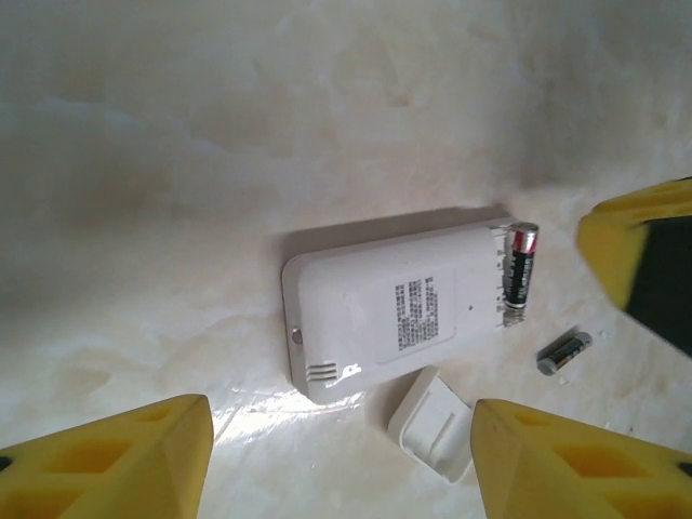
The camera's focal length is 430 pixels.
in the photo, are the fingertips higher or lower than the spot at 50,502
In the photo, the fingertips appear higher than the spot at 50,502.
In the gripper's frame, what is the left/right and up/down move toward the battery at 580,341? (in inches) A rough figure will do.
Shift 6 in right and 3 in down.
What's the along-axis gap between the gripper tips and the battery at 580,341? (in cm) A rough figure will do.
14 cm from the fingertips.
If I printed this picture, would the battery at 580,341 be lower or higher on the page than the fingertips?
The battery at 580,341 is higher in the picture.
